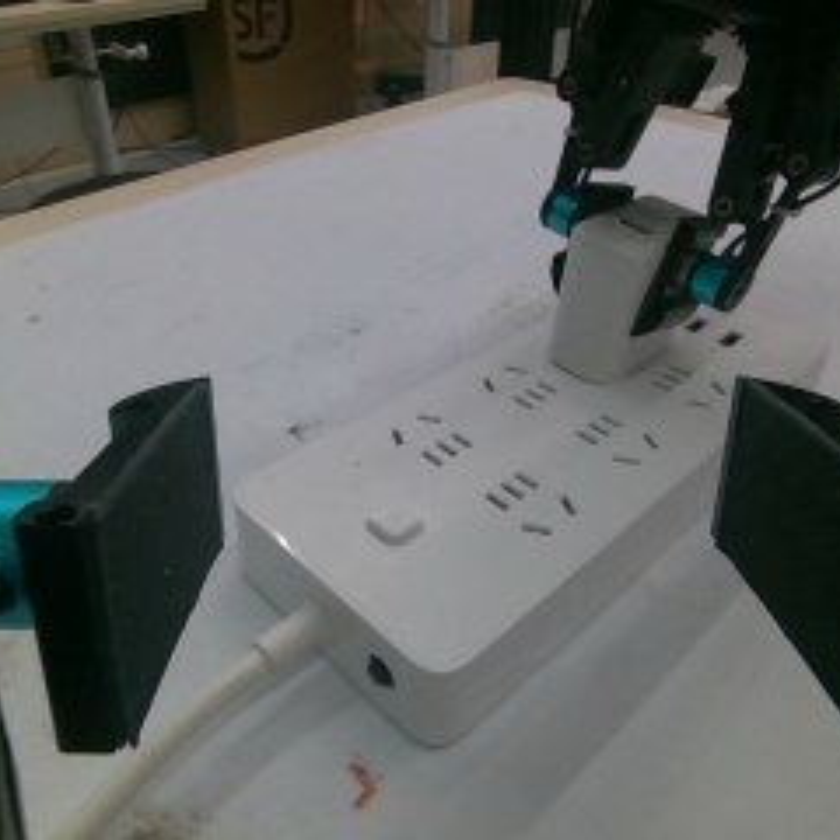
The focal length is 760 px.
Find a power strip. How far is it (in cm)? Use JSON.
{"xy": [467, 516], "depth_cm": 20.7}
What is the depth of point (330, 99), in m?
2.876
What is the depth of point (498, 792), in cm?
17.6
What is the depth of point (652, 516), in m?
0.215
